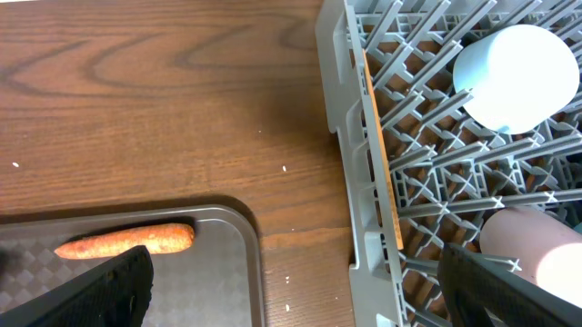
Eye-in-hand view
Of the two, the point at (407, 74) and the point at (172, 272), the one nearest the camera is the point at (172, 272).
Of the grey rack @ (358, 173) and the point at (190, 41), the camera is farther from the point at (190, 41).
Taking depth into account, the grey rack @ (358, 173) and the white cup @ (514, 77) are 17.9 centimetres apart.
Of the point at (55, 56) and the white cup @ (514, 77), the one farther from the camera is the point at (55, 56).
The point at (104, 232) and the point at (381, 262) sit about 27.9 centimetres from each other.
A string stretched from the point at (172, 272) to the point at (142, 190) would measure 9.5 centimetres.
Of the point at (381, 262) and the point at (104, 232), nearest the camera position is the point at (381, 262).
